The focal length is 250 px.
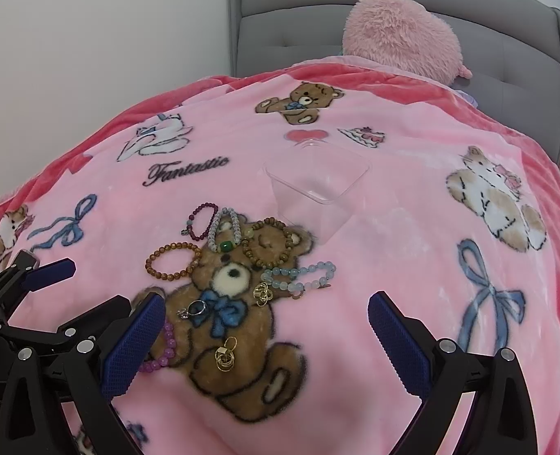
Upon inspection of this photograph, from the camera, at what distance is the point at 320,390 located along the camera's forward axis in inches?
6.49

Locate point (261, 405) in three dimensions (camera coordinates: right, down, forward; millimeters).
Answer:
(-12, 140, 161)

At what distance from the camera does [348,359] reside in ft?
0.592

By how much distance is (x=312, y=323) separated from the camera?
21.1 centimetres

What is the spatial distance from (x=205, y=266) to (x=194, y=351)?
100mm

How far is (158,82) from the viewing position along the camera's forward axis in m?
0.826

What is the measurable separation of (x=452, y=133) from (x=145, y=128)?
775mm

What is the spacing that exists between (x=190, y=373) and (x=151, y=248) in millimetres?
175

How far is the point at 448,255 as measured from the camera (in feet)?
0.774

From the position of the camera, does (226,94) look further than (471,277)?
Yes

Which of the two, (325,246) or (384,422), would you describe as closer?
(384,422)

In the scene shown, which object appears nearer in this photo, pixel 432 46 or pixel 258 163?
pixel 258 163

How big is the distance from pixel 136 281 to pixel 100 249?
0.106m

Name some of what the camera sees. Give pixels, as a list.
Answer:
- gold rings (226, 355)

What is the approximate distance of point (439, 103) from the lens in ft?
1.576

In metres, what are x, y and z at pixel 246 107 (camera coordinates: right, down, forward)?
(-0.086, -0.318, 0.613)

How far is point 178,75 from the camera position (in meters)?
0.886

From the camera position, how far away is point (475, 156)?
38.9 centimetres
